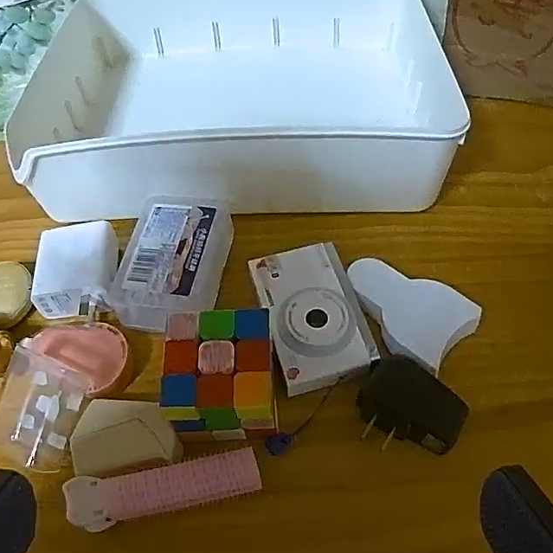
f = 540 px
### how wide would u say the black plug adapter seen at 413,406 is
1.6 inches

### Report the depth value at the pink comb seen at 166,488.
10.4 inches

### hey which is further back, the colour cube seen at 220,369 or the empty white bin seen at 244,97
the empty white bin

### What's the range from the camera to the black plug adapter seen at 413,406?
10.8 inches

